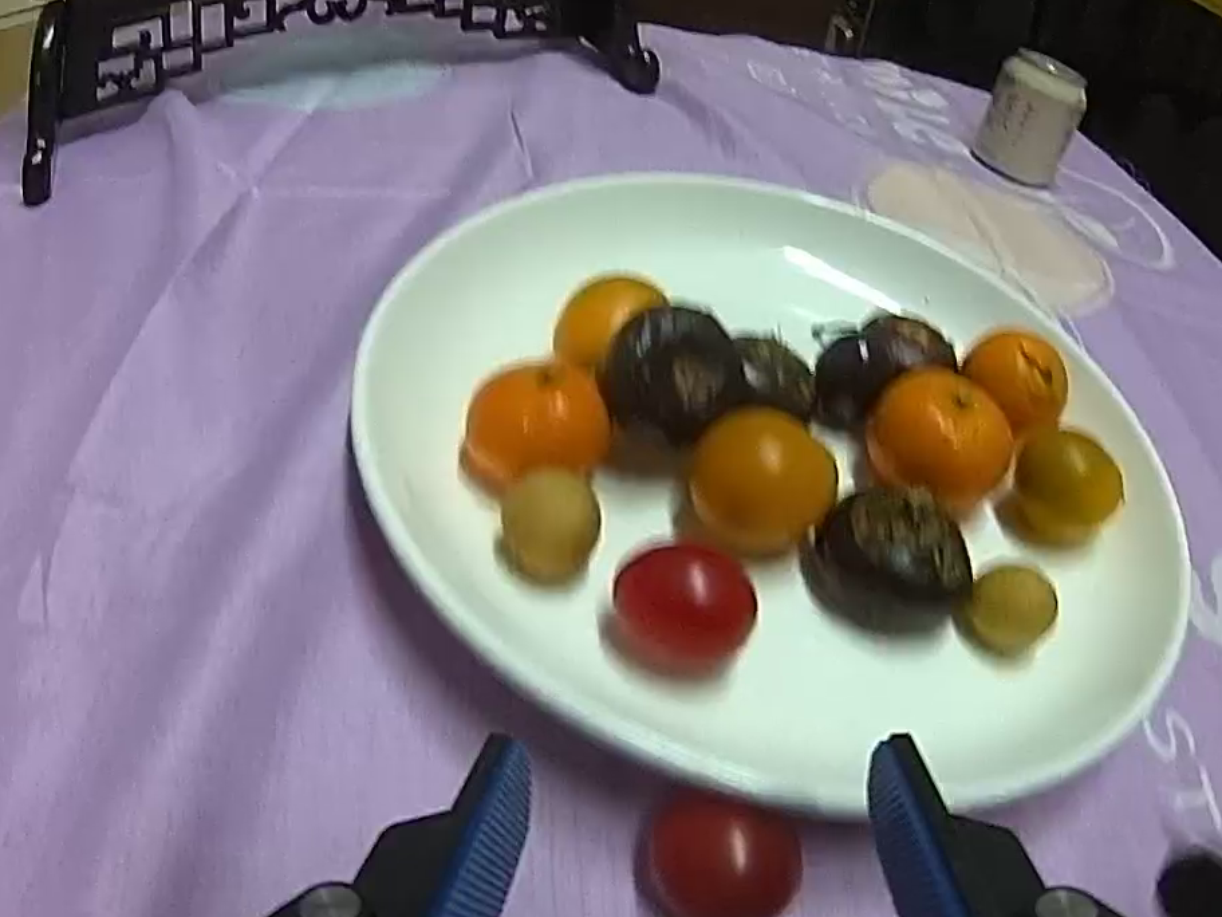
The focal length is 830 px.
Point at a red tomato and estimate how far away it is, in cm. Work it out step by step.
Pixel: (685, 599)
Opposite edges: (615, 608), (756, 608)
Size in the image = 756 − 615 = 141 px
Actual size ≈ 3.1 cm
Distance = focal length × actual size / size in the image = 830 × 3.1 / 141 = 18.2 cm
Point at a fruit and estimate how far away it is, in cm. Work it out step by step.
Pixel: (760, 472)
Opposite edges: (708, 429), (809, 529)
Size in the image = √((809 − 708)² + (529 − 429)²) = 142 px
Actual size ≈ 3.6 cm
Distance = focal length × actual size / size in the image = 830 × 3.6 / 142 = 21.0 cm
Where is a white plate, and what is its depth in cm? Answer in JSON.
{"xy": [789, 727], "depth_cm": 18.8}
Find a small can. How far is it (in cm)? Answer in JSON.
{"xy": [1035, 109], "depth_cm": 46.7}
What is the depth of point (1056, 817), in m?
0.194
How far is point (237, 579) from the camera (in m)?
0.178
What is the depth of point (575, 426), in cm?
20.4
